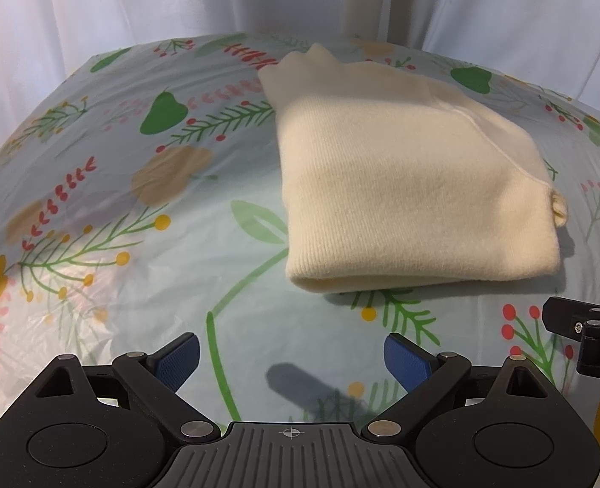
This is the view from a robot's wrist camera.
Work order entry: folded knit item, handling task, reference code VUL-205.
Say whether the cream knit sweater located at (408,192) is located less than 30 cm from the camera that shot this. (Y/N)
Y
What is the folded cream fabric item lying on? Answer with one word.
Tablecloth
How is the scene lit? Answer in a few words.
Bright light with visible shadows
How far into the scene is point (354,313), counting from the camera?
19.4 cm
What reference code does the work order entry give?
The reference code is VUL-205.
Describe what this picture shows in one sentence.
A folded cream knit fabric item lies on a shiny tablecloth printed with plants and berries, with a black gripper at the bottom of the view.
